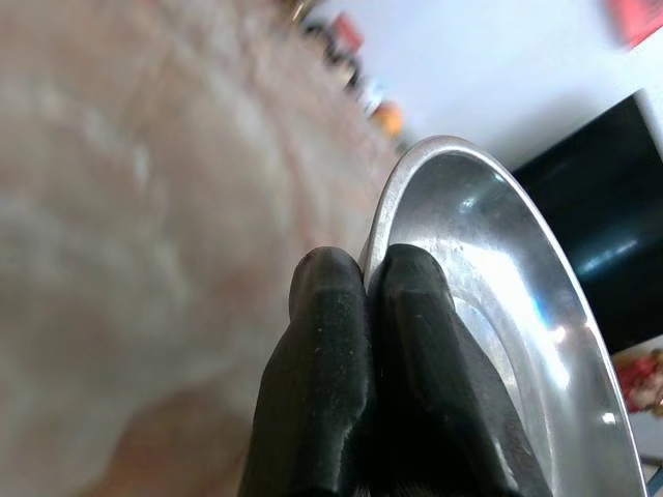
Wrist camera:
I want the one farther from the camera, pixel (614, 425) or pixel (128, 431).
pixel (614, 425)

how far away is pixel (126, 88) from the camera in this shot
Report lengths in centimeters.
about 21.6 centimetres

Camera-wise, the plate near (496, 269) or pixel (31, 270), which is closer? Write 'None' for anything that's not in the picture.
pixel (31, 270)

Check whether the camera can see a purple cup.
no

